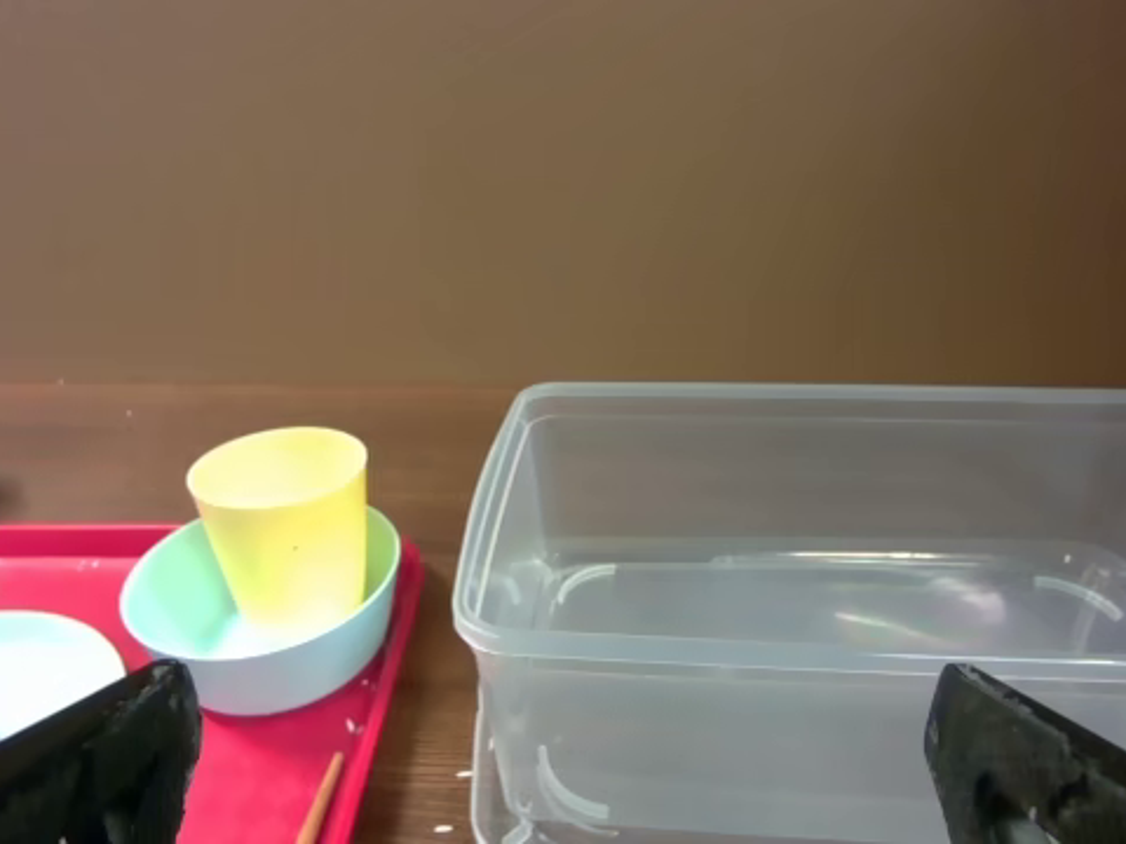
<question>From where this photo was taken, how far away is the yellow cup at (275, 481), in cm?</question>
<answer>In this image, the depth of the yellow cup at (275, 481) is roughly 34.1 cm.</answer>
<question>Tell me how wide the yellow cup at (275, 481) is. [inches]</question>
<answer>A gripper closing on the yellow cup at (275, 481) needs an opening of about 2.6 in.</answer>
